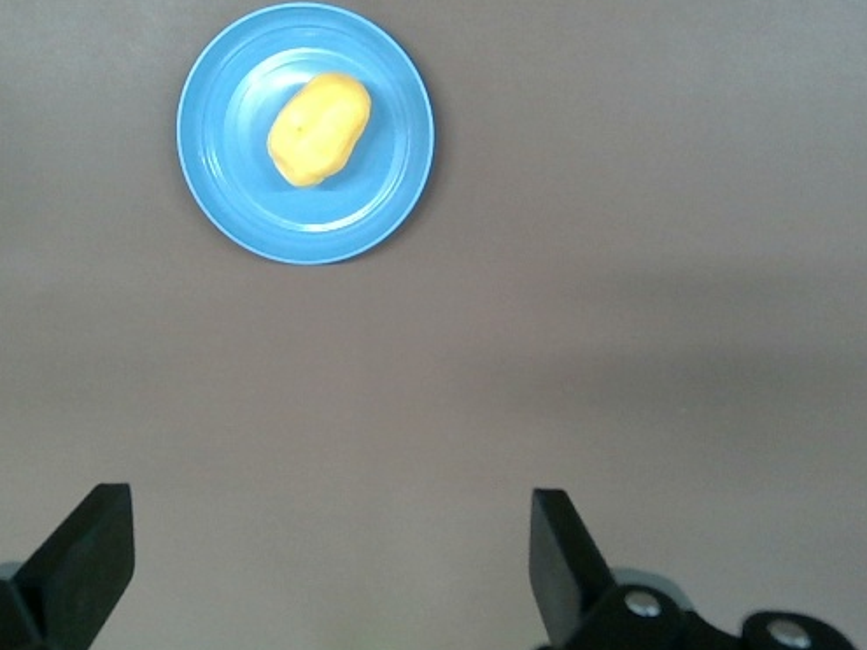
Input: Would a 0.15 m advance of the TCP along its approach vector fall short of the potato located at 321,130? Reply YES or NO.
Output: YES
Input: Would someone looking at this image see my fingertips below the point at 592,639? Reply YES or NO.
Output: NO
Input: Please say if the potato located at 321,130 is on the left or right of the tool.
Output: Left
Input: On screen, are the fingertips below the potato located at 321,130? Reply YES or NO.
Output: YES
